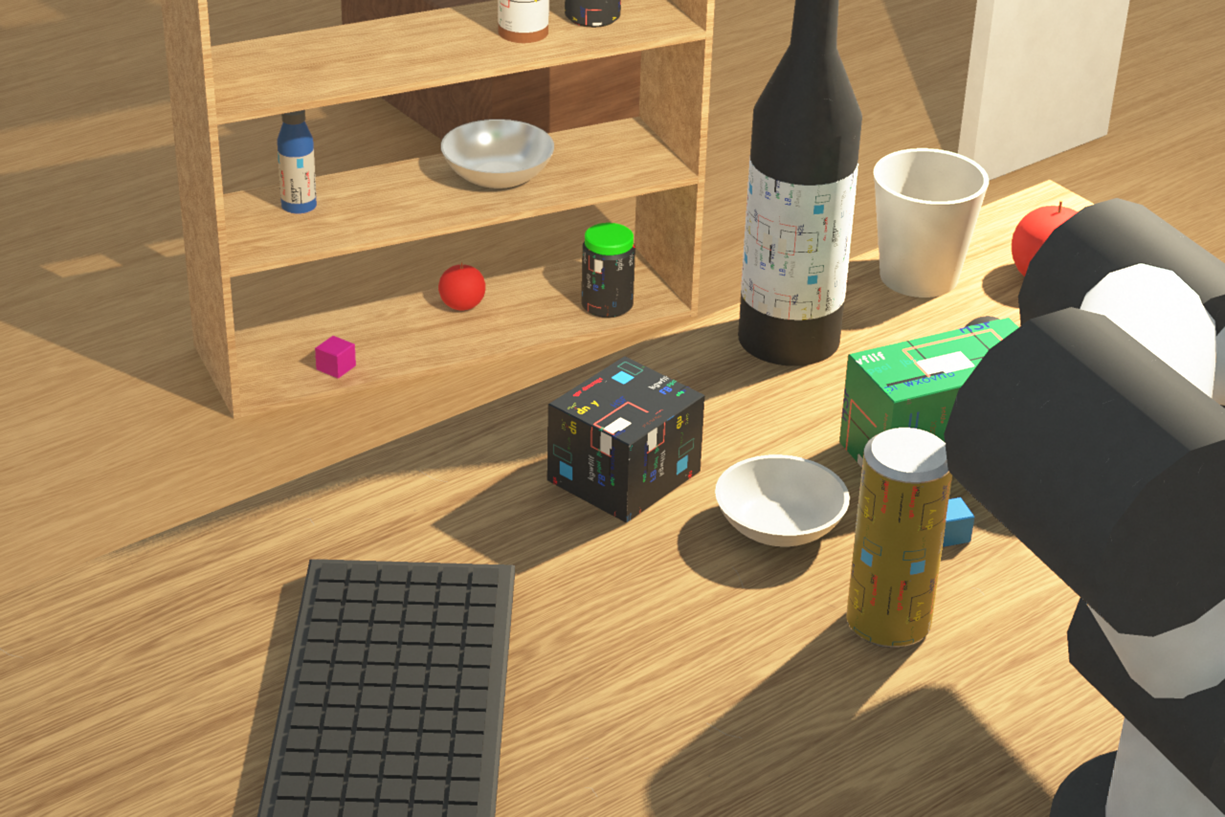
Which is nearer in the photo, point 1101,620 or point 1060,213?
point 1101,620

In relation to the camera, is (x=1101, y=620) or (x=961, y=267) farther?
(x=961, y=267)

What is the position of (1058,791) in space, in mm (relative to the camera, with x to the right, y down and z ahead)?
(246, 211, 1243)

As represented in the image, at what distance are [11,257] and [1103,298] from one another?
2312 mm

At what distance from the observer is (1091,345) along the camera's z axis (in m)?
1.015

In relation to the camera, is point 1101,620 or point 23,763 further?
point 23,763

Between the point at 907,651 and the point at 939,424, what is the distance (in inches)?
7.35

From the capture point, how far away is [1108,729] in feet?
4.376

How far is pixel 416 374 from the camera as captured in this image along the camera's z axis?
3004 mm

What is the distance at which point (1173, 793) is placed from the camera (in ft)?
3.792

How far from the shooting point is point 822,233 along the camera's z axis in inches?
62.41

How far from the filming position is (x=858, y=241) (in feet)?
10.933

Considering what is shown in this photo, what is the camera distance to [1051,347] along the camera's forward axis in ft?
3.335

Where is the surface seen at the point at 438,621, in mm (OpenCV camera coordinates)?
(-106, 130, 1373)

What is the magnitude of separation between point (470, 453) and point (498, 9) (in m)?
1.428

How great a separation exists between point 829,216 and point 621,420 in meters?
0.230

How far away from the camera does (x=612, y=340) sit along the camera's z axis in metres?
3.095
